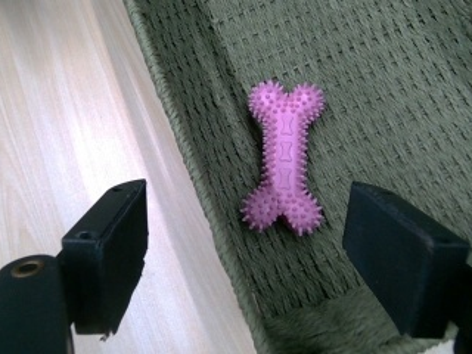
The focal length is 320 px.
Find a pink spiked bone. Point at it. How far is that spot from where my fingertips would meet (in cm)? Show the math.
Where the fingertips would meet: pixel (240, 195), depth ≈ 11.2 cm
Pink spiked bone: pixel (285, 112), depth ≈ 24.1 cm
Forward = object depth − fingertip depth = 24.1 − 11.2 = 12.9 cm
Right of the fingertips ≈ 4.4 cm
Down from the fingertips ≈ -5.5 cm
Distance = √(forward² + right² + down²) = √(12.9² + 4.4² + (-5.5)²) = 14.7 cm
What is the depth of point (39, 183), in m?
0.29
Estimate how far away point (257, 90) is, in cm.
24.9
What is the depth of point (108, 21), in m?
0.32
